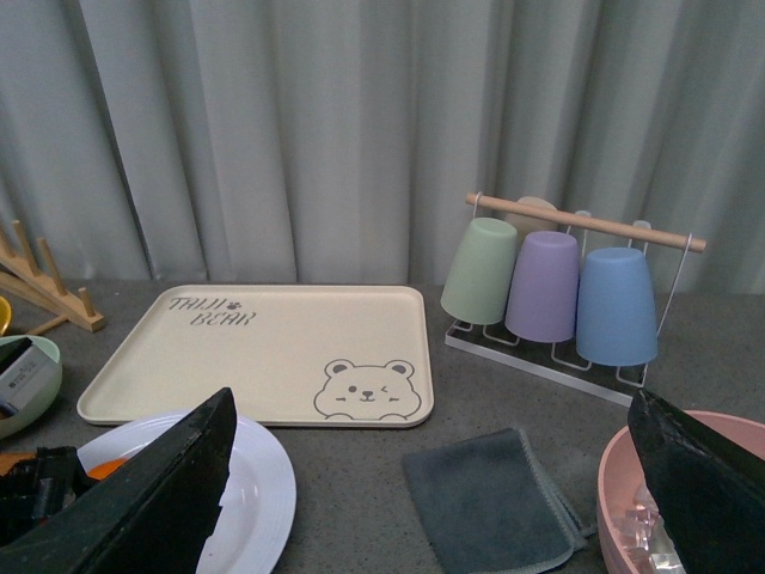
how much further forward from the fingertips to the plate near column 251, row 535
147 mm
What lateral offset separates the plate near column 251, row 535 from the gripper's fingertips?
left: 110 mm
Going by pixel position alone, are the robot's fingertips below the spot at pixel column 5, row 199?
yes
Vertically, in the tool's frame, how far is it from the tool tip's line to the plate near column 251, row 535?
down: 276 mm
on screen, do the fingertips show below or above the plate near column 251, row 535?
above
